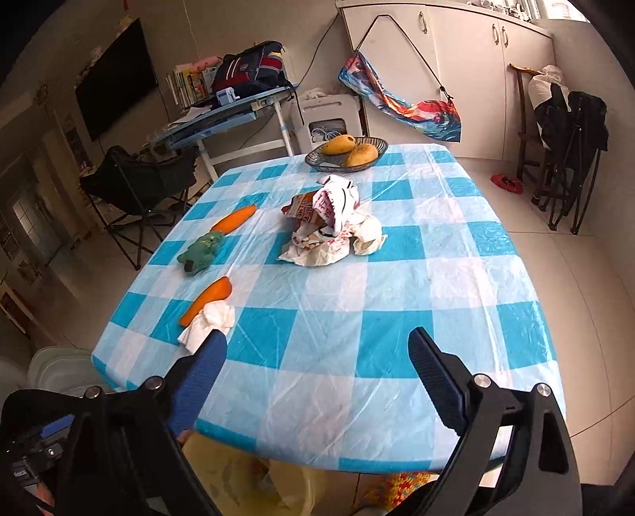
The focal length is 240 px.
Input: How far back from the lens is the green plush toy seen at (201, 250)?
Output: I'd estimate 0.262 metres.
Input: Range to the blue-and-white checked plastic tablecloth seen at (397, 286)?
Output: 0.195 metres, roughly.
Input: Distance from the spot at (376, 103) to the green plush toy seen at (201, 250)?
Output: The distance is about 1.080 metres.
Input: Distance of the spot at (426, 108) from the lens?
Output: 0.892 metres.
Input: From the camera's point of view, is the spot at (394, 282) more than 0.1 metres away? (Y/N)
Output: Y.
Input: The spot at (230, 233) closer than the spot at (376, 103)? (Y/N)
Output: Y.
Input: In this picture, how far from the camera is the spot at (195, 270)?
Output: It's about 0.263 metres away.
